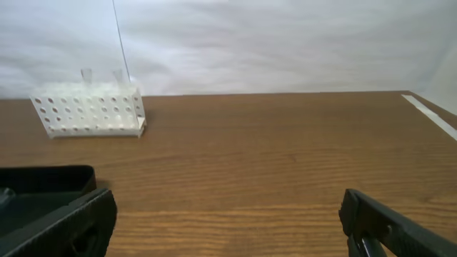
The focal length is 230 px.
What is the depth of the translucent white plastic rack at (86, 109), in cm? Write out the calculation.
Real size ≈ 18.6 cm
Opposite edges: (34, 104), (141, 102)
Apparent size = √((141 - 34)² + (104 - 102)²) = 107 px
Depth = focal length × real size / apparent size = 230 × 18.6 / 107 = 40.0 cm
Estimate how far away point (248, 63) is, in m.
0.60
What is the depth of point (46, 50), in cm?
54.6
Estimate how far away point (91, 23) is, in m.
0.52
